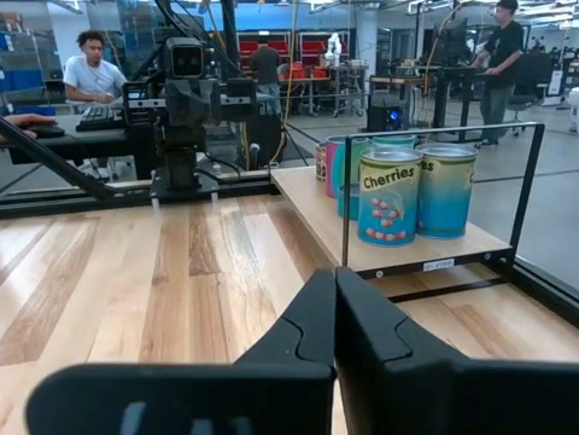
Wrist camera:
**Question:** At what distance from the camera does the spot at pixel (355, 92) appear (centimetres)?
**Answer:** Looks like 480.1 cm.

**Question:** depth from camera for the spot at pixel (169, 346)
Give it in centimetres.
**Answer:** Roughly 36.1 cm.

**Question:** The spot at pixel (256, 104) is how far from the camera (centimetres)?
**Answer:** About 60.6 cm.

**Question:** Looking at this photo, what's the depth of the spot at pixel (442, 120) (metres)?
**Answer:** Approximately 4.550 m.

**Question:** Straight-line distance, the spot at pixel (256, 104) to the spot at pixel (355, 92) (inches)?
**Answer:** approx 177.1 in

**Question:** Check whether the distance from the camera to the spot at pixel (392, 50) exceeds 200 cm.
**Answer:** Yes

